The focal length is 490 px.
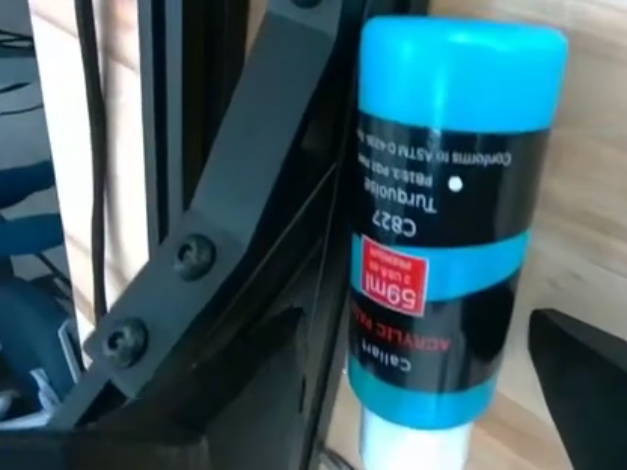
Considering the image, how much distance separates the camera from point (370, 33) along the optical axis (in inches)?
3.22

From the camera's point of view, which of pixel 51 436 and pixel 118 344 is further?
pixel 118 344

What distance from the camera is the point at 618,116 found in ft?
0.29

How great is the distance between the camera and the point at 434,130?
7.6 centimetres

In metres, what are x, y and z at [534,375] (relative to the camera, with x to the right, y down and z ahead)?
(0.057, 0.037, 0.120)

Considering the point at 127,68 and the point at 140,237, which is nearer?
the point at 127,68

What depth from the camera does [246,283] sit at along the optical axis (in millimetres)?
100

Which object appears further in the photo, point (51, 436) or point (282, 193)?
point (282, 193)

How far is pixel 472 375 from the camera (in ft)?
0.31

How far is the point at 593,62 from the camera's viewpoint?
88 mm

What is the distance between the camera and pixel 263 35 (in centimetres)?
9.6

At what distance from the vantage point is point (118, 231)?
0.27 m

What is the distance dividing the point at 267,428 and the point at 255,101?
0.06 m

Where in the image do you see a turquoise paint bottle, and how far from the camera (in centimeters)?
[451, 235], 8.2 centimeters

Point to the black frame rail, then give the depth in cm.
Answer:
[240,235], 9.5 cm

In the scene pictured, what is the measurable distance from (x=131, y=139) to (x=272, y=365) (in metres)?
0.17

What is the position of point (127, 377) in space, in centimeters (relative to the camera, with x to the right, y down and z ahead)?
(-3.5, 2.7, 9.8)

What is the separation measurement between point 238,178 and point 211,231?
0.45 inches

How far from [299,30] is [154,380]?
0.07 metres
